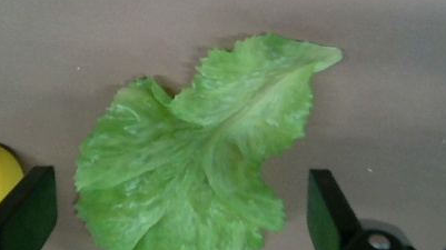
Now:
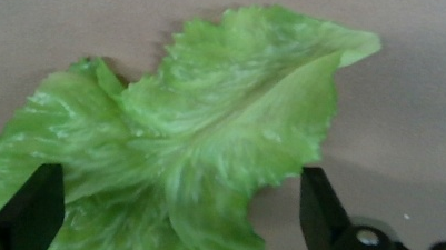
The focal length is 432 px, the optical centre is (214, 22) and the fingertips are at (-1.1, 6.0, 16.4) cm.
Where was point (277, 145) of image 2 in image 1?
[276, 128]
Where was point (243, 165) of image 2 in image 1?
[254, 142]
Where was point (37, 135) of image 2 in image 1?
[116, 133]
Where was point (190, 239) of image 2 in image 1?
[222, 193]
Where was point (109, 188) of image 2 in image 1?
[165, 164]
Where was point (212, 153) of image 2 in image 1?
[233, 136]
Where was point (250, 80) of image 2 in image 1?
[255, 85]
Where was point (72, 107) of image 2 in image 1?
[139, 113]
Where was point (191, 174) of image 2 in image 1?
[219, 151]
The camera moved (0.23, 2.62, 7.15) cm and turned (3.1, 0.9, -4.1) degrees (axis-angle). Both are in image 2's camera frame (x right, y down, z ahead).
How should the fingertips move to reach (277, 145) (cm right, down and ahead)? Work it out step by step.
Same point in image 1: (276, 128)
Lens distortion: small
With the camera's turn undone = (276, 128) rotated by (-3.1, -0.9, 4.1) degrees = (261, 157)
Parallax in x = 261 - 277 = -16 px
Pixels from centre = 261 - 214 = 47 px
Depth = (focal length × move right - pixels from centre × move ahead) / parallax = (432 × 0.23 - 47 × 7.15) / (-16) = (99.36 - 336.05) / (-16) = -236.69 / (-16) = 14.8 cm
Right of the camera = (x - centre x) × depth / focal length = (277 - 214) × 14.8 / 432 = 2.2 cm
Down from the camera = (y - centre y) × depth / focal length = (145 - 22) × 14.8 / 432 = 4.2 cm
From the fingertips = (right, down, depth) - fingertips = (2.2, 4.2, 14.8) - (-1.1, 6.0, 16.4) = (3.3, -1.8, -1.6) cm
Is that point where the fingertips would close? no
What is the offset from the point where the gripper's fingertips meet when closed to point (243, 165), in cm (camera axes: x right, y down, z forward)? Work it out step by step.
Same point in image 1: (254, 142)
Lens distortion: small
With the camera's turn undone = (254, 142) rotated by (-3.1, -0.9, 4.1) degrees = (238, 170)
Parallax in x = 238 - 243 = -5 px, too small to triangulate
Depth by eye ≈ 14.6 cm
Right of the camera = (x - centre x) × depth / focal length = (243 - 214) × 14.6 / 432 = 1.0 cm
Down from the camera = (y - centre y) × depth / focal length = (165 - 22) × 14.6 / 432 = 4.8 cm
From the fingertips = (right, down, depth) - fingertips = (1.0, 4.8, 14.6) - (-1.1, 6.0, 16.4) = (2.1, -1.2, -1.8) cm
Is that point where the fingertips would close? maybe
